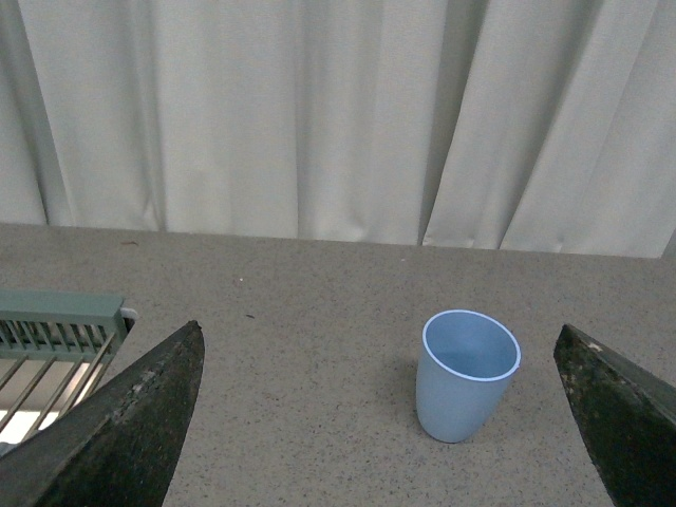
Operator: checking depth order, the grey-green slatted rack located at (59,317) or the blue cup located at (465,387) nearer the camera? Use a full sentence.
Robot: Looking at the grey-green slatted rack located at (59,317) and the blue cup located at (465,387), the camera sits closer to the blue cup.
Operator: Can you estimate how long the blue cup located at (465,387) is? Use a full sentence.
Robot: Lengthwise, the blue cup located at (465,387) comes in at around 12 cm.
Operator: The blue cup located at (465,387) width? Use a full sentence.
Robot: To grasp the blue cup located at (465,387), the gripper must open about 7 cm.
